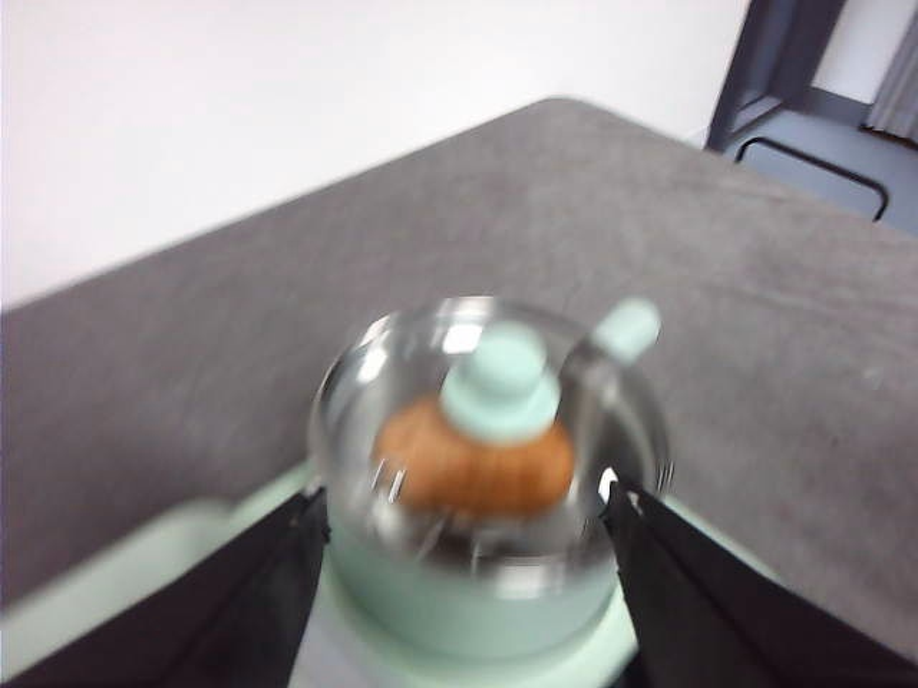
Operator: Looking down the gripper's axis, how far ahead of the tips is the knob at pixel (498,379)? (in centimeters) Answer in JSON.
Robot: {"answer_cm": 13.0}
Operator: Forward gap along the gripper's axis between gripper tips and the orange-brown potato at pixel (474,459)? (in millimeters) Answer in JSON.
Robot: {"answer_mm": 133}
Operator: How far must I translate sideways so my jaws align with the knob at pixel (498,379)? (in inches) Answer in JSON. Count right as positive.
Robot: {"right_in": 0.4}
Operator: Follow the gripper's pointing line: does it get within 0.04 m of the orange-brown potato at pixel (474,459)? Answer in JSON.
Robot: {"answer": false}
